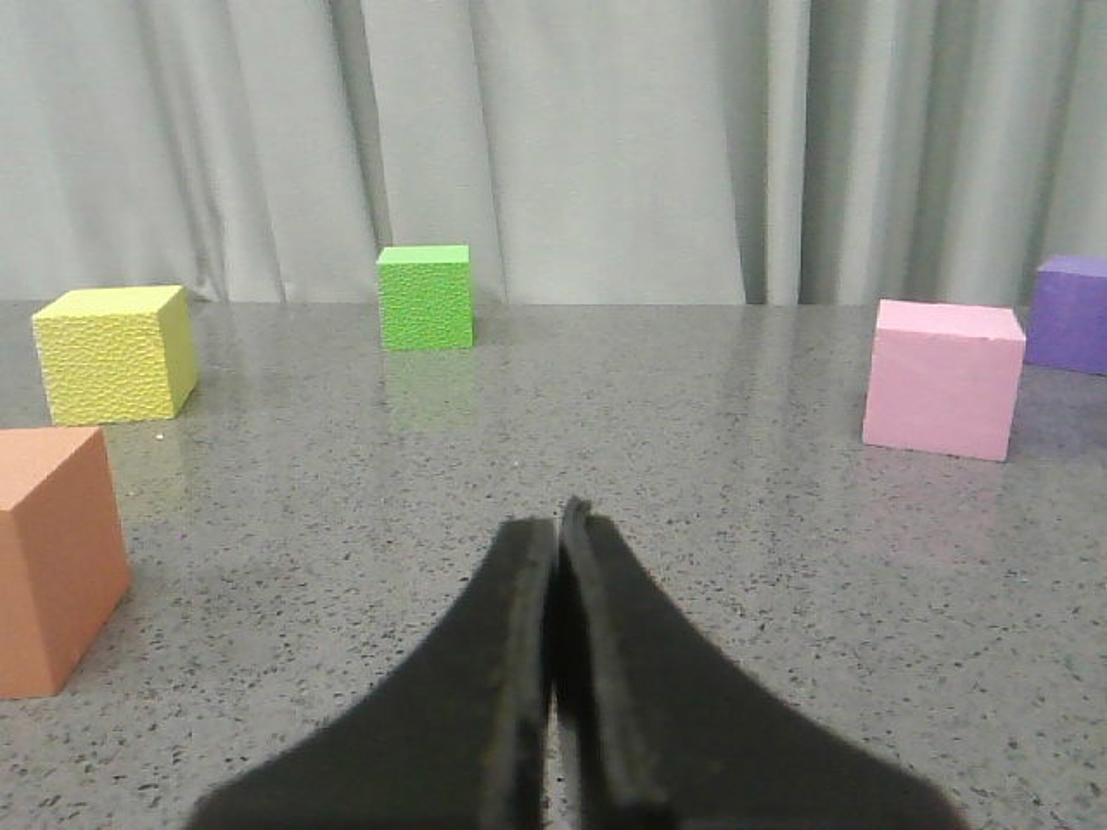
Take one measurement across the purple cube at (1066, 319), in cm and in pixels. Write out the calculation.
Physical span ≈ 7.2 cm
Opposite edges: (1066, 256), (1066, 369)
Span in the image = 369 - 256 = 113 px
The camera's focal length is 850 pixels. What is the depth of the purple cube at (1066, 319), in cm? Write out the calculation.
Distance = focal length * physical span / span in the image = 850 * 7.2 / 113 = 54.2 cm
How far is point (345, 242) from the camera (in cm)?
69.3
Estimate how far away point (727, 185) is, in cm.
67.2
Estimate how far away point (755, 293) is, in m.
0.707
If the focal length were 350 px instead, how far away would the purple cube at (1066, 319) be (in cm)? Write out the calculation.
Distance = focal length * physical span / span in the image = 350 * 7.2 / 113 = 22.3 cm
